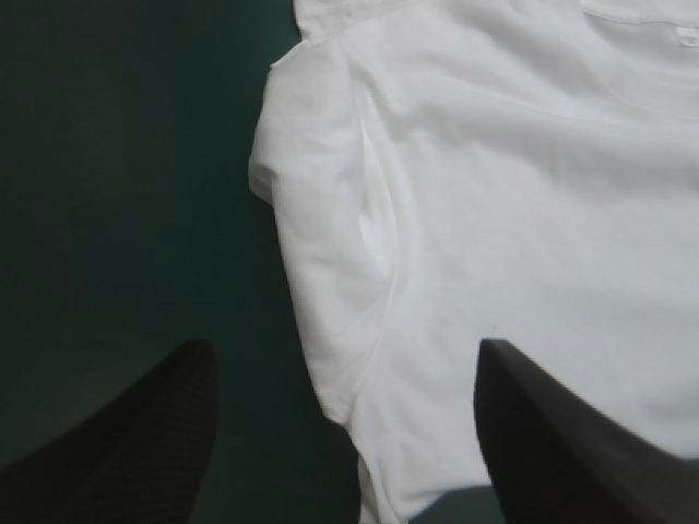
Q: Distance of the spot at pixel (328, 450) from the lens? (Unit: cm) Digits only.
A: 29.3
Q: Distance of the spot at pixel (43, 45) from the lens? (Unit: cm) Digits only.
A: 35.4
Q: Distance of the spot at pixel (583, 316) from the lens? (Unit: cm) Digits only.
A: 30.9
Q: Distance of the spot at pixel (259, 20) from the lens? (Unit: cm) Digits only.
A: 35.8
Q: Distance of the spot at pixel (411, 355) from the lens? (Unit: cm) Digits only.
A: 30.1
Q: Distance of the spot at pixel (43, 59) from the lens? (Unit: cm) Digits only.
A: 35.1
